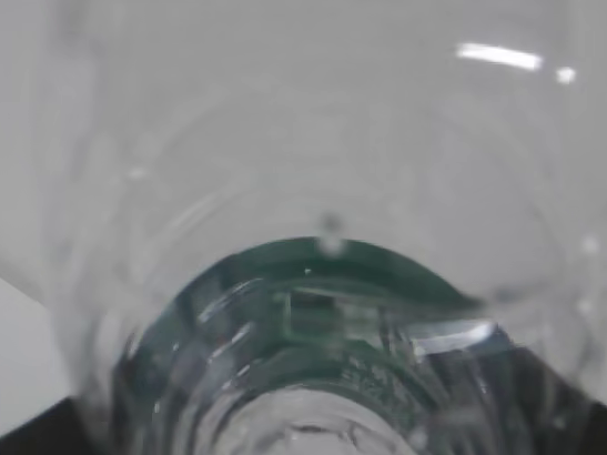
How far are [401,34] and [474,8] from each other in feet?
0.172

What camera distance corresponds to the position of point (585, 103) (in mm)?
373

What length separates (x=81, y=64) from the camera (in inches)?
15.70

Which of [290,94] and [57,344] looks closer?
[290,94]

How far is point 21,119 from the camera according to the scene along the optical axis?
47.1 cm

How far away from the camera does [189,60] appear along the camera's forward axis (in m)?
0.382

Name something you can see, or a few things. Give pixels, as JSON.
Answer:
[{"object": "bottle", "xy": [321, 326]}]

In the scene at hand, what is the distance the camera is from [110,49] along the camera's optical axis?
1.280ft

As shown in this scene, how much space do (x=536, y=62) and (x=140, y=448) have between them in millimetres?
372

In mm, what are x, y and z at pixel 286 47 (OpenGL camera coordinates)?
(-12, 126, -377)

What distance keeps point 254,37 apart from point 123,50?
94 millimetres

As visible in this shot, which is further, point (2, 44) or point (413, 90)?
point (2, 44)

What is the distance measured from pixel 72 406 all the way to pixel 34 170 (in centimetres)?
45.3

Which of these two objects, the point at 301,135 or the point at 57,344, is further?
the point at 57,344

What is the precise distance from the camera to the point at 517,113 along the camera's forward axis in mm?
378

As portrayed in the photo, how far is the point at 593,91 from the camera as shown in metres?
0.370

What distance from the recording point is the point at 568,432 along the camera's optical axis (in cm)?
7.2

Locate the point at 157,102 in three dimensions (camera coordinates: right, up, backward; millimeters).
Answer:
(-104, 89, -388)
